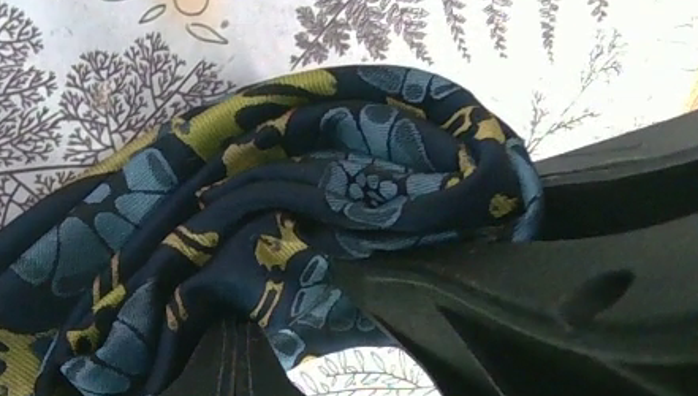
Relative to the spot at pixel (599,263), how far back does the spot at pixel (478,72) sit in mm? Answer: 107 millimeters
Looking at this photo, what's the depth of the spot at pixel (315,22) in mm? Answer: 162 millimeters
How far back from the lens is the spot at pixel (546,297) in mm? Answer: 84 millimeters
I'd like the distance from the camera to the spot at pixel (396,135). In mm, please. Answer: 128 millimeters
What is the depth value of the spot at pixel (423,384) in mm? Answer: 194 millimeters
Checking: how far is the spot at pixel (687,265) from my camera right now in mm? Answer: 69 millimeters
